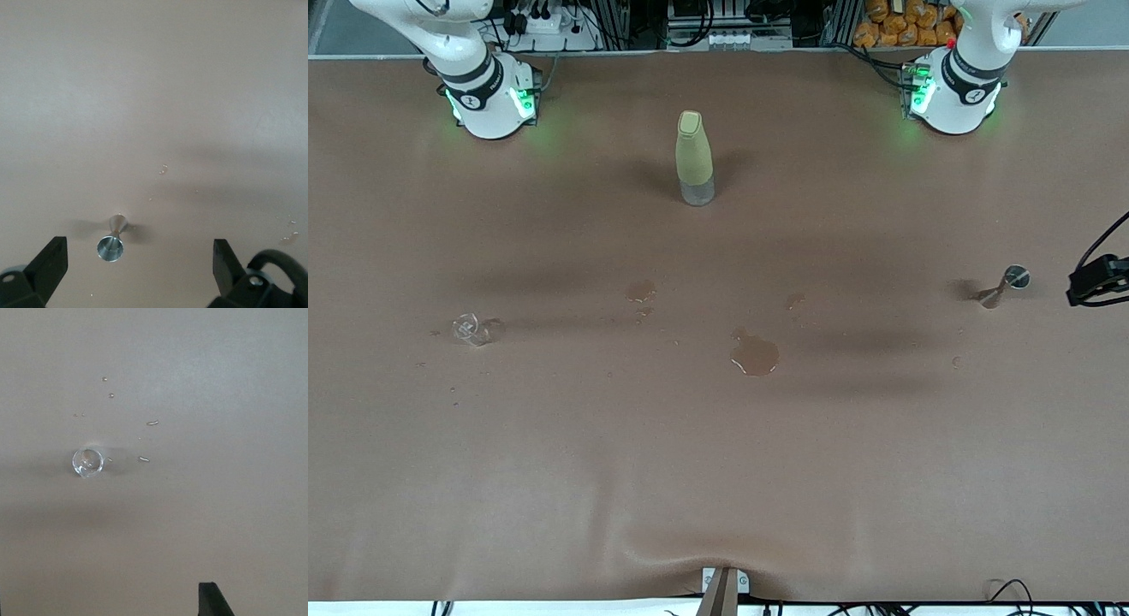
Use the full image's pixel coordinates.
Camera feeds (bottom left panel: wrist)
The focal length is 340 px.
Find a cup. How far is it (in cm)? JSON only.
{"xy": [88, 463], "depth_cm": 62.2}
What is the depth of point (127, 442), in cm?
61.3
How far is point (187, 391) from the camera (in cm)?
59.3
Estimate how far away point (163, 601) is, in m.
0.659
